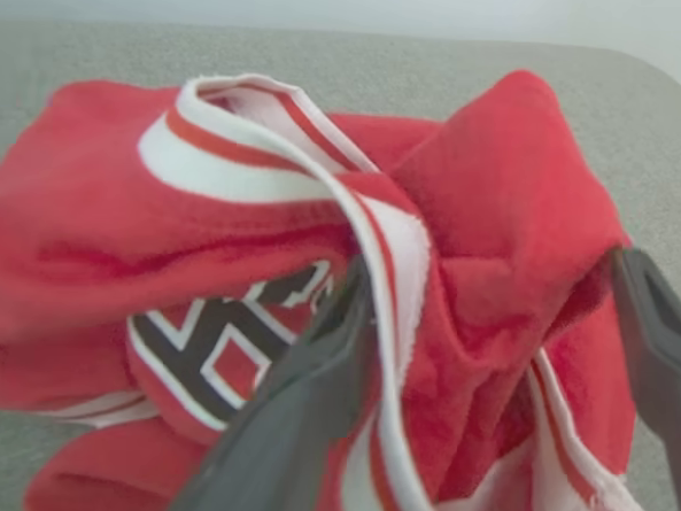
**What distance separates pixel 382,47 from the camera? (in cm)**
Estimated at 39.2cm.

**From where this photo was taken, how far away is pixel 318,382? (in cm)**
I'd say 8.1cm.

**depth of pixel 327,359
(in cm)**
Estimated at 8.4cm.

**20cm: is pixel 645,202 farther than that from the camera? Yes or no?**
yes

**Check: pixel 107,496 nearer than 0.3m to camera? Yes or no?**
yes

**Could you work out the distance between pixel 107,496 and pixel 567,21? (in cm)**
68.3cm

